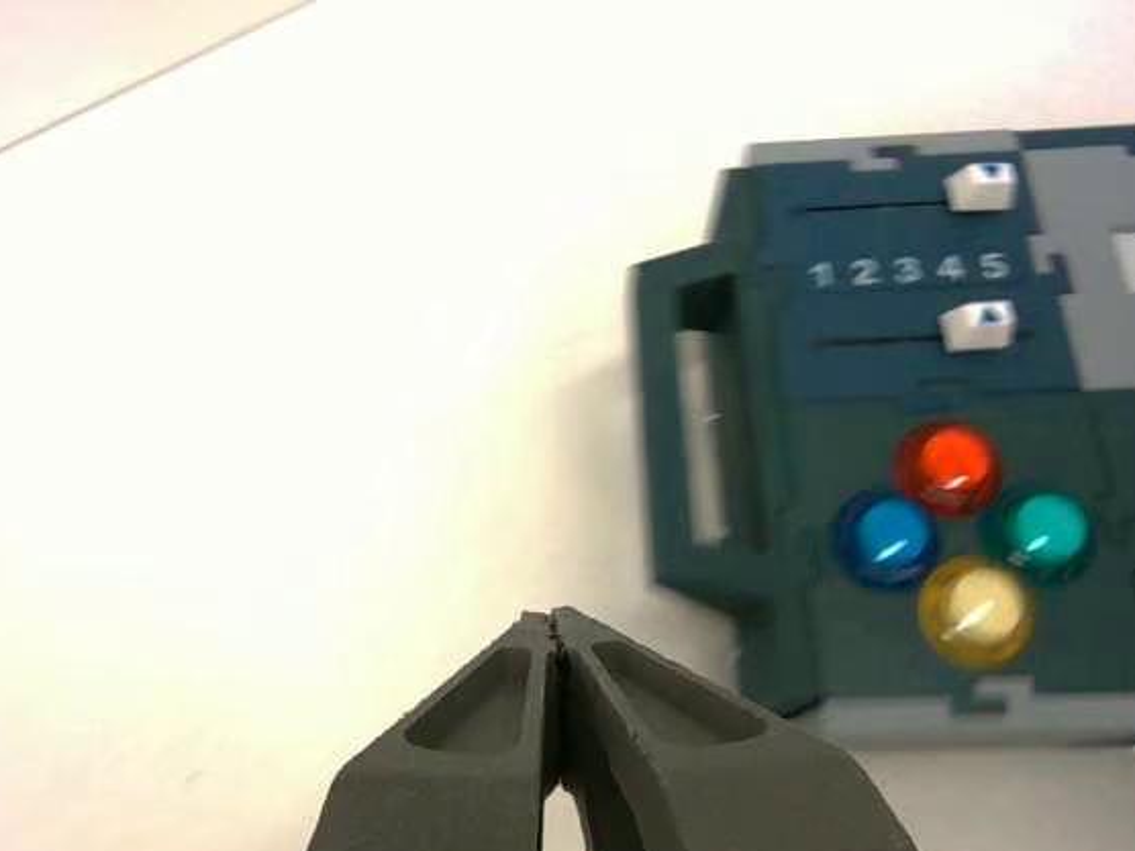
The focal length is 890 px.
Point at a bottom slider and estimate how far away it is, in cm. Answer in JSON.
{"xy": [978, 329], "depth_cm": 28.8}
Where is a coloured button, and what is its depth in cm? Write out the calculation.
Location: (946, 470)
Opposite edges: (897, 470), (1001, 470)
Span in pixels = 1001 - 897 = 104 px
True span ~ 3.1 cm
Depth = focal length * true span / span in pixels = 890 * 3.1 / 104 = 26.5 cm
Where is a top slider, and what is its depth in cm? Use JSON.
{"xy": [982, 188], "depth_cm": 30.7}
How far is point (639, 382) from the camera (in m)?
0.307
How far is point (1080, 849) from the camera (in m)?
0.323
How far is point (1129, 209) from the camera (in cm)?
31.5
